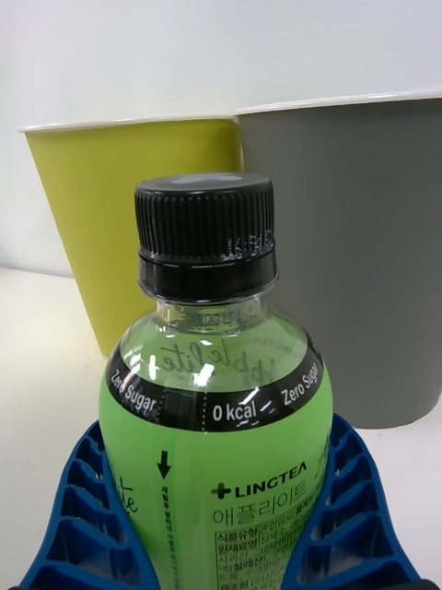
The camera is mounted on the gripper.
- point (313, 75) z distance from camera: 34.7 cm
- the bottle at pixel (216, 387) camera distance: 8.5 cm
- camera distance point (103, 319) minus point (221, 201): 26.9 cm
- distance camera to point (343, 32): 32.4 cm
- point (226, 120) camera depth: 29.3 cm
- nearer the camera, point (317, 100) or point (58, 164): point (58, 164)
- Euclidean distance the bottle at pixel (216, 387) to point (317, 100): 35.9 cm
- 3D distance between point (226, 120) and point (343, 32): 14.7 cm
